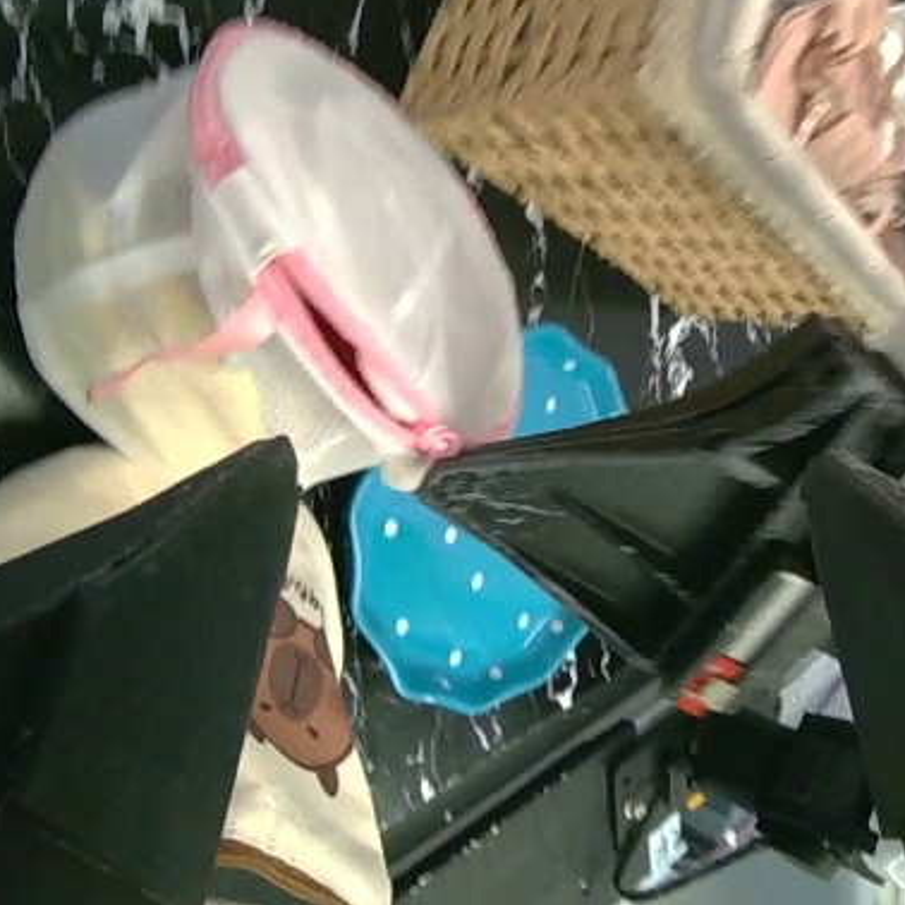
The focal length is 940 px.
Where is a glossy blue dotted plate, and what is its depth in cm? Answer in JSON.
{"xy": [463, 630], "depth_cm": 47.7}
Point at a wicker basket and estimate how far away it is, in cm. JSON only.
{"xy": [592, 46], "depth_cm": 36.0}
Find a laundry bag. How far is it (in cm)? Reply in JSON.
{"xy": [252, 254], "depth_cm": 22.9}
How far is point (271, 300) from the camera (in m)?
0.229
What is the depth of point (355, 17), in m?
0.407
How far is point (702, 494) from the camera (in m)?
0.244
